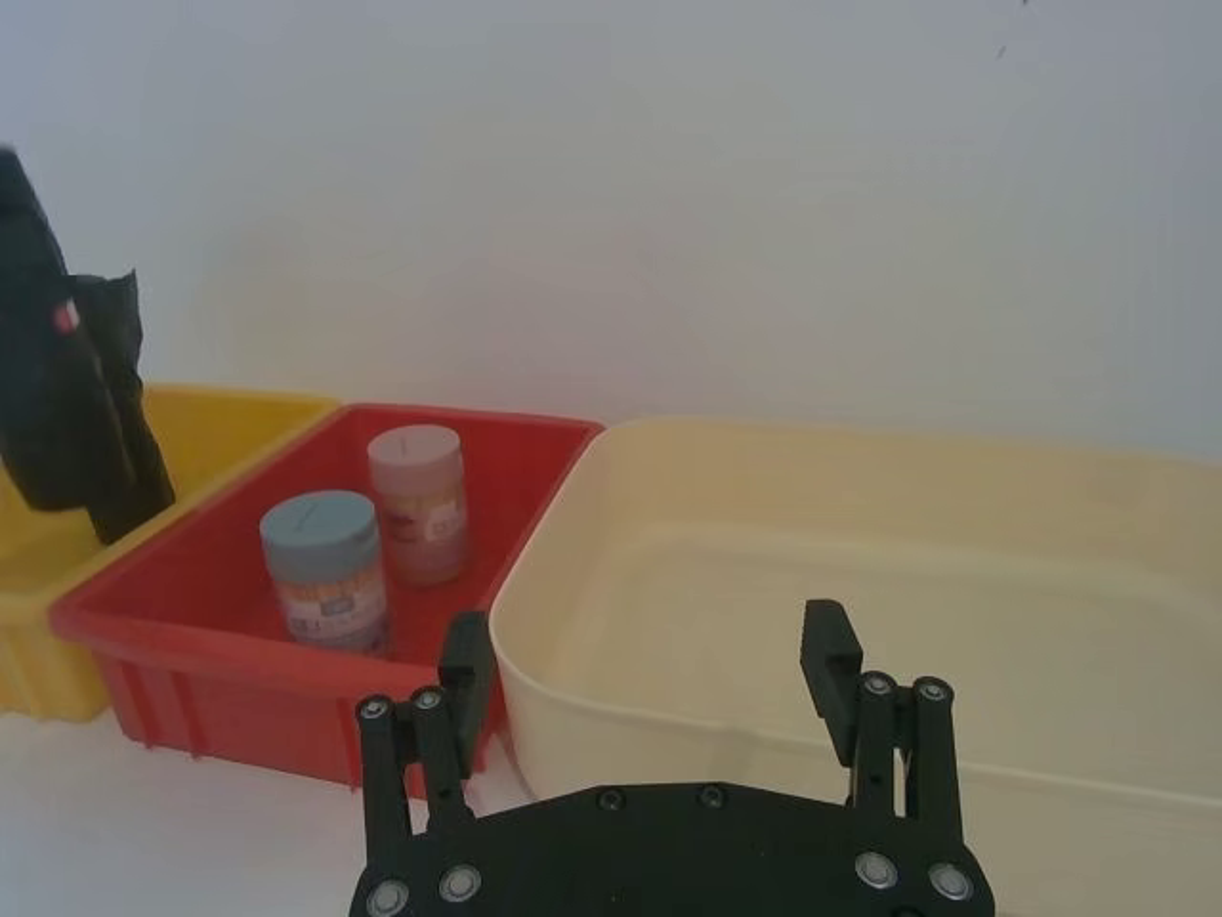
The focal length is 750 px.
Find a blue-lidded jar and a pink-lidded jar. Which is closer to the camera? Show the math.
Blue-lidded jar: pixel (319, 535), depth ≈ 31.6 cm
Pink-lidded jar: pixel (413, 459), depth ≈ 38.9 cm
Comparison: 31.6 < 38.9
Closer to the camera: blue-lidded jar
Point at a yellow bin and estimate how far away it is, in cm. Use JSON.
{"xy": [214, 430], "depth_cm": 51.7}
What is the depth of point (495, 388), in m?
0.545
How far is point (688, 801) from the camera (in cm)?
11.2
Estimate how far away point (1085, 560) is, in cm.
43.4
